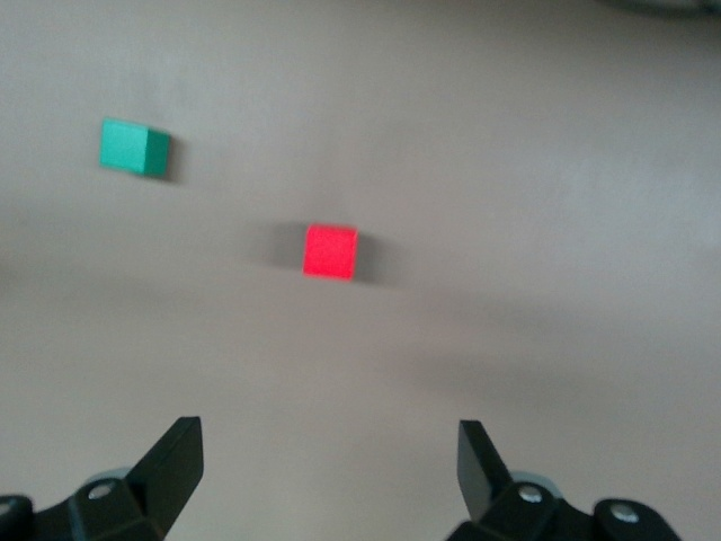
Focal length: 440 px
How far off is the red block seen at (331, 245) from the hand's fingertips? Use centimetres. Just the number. 30.9
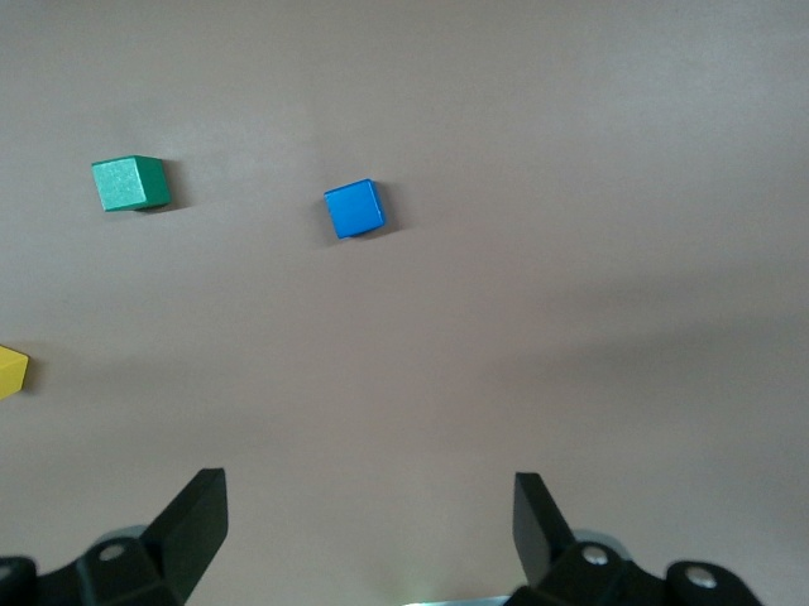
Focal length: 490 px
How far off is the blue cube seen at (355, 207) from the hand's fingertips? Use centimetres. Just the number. 36.7
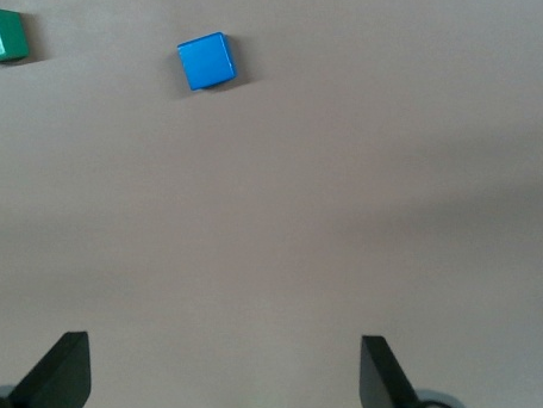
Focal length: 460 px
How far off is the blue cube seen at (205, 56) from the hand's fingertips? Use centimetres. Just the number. 36.4
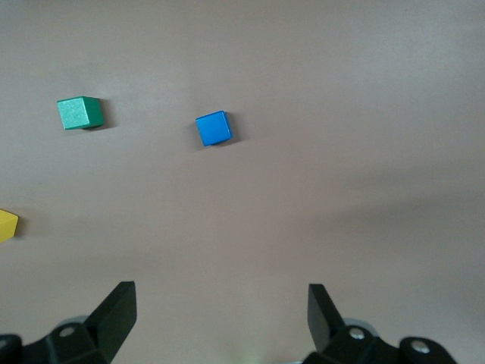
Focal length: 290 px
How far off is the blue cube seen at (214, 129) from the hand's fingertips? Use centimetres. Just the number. 36.9
